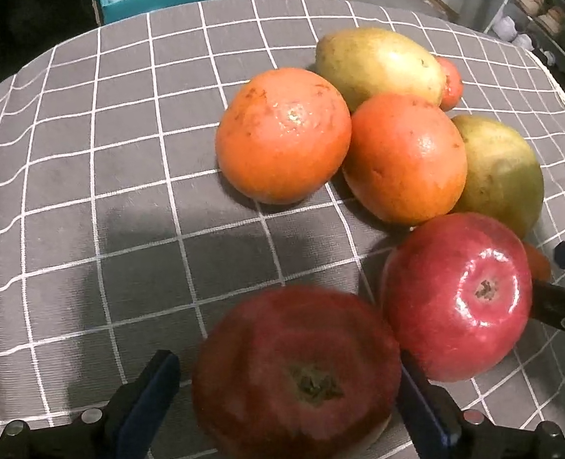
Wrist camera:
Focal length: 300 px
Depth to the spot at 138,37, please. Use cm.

~17.5 cm.

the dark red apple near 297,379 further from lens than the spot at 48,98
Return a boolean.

False

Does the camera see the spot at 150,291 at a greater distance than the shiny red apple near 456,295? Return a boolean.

True

